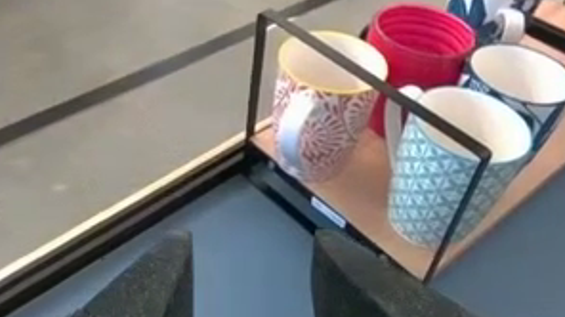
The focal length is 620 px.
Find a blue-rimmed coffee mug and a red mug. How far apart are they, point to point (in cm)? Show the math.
Blue-rimmed coffee mug: at (512, 73), depth ≈ 49.3 cm
Red mug: at (424, 39), depth ≈ 55.2 cm
Offset across the image ≈ 6.2 cm
Depth offset = 55.2 − 49.3 = 5.9 cm
Straight-line distance = √(offset across the image² + depth offset²) = √(6.2² + 5.9²) = 8.6 cm
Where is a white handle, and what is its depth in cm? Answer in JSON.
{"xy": [300, 105], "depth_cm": 47.2}
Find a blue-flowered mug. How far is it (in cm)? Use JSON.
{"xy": [495, 10], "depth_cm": 55.1}
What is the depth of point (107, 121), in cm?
199.2
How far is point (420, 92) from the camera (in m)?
0.477
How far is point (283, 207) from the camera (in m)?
0.574
